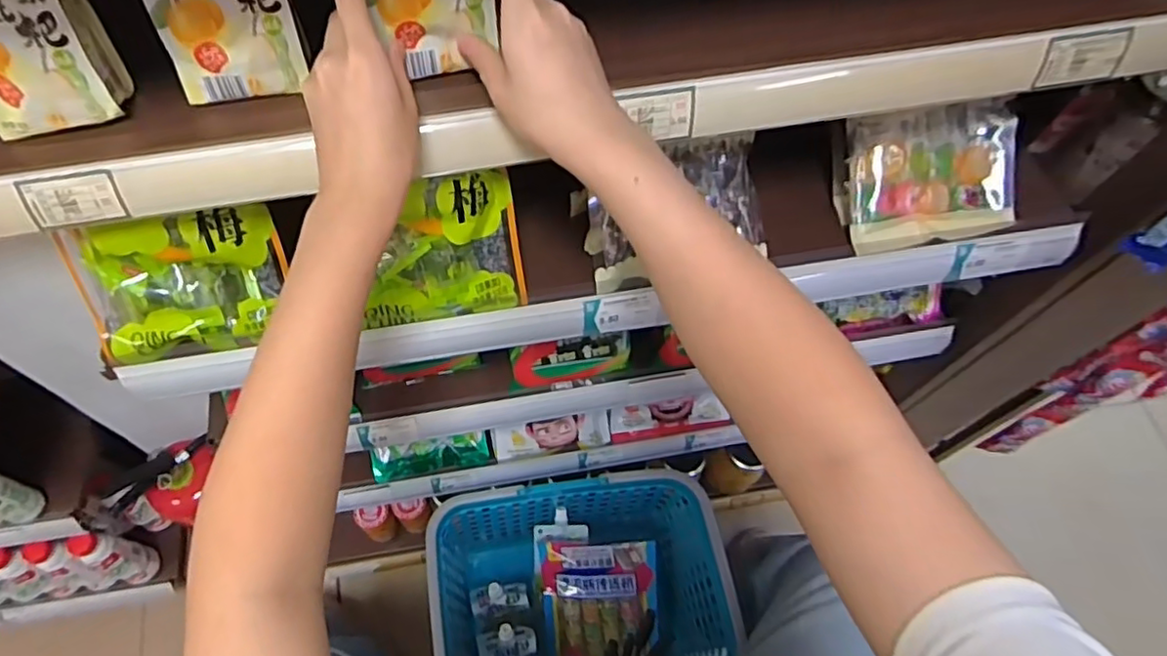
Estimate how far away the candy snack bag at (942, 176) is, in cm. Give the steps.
Edges: (847, 173), (1015, 173)
Actual span: about 15.5 cm
Apparent span = 1015 - 847 = 168 px
Focal length: about 630 px
Depth = focal length * actual span / apparent span = 630 * 15.5 / 168 = 58.1 cm
